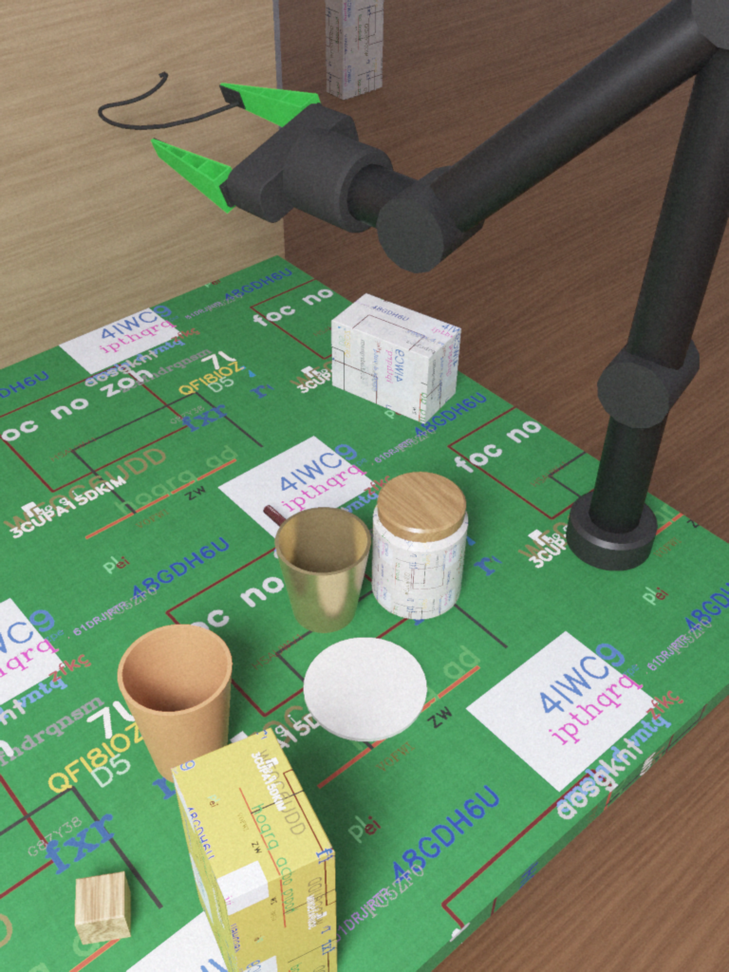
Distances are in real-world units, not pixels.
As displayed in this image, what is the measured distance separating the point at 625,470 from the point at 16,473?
581mm

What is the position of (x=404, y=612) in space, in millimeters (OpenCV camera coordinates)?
(34, 107, 864)

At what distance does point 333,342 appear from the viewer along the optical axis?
107.7 cm

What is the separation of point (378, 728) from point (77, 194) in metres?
0.658

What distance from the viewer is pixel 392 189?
0.777 m

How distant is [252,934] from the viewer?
56.4cm

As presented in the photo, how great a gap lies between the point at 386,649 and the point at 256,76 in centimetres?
69.0

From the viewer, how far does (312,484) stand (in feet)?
3.279

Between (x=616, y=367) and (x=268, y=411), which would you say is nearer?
(x=616, y=367)

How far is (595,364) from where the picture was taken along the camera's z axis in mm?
2215

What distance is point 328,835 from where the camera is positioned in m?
0.727

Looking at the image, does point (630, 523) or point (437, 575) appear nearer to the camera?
point (437, 575)

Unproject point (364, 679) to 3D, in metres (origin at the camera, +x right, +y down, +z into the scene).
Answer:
(0.000, 0.156, 0.823)

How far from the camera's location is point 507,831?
731 mm

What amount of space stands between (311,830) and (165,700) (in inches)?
9.64

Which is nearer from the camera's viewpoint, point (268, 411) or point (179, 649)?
point (179, 649)

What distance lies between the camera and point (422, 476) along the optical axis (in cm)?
84.8
